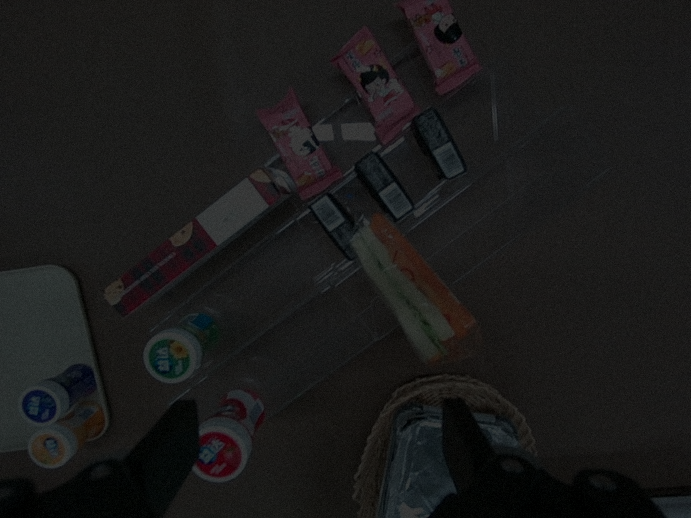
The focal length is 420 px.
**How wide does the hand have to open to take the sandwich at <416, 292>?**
4.9cm

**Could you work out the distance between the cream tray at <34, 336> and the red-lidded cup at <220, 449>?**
42.1cm

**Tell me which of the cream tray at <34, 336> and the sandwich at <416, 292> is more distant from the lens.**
the cream tray

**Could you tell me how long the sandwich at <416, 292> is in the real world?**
15.6cm

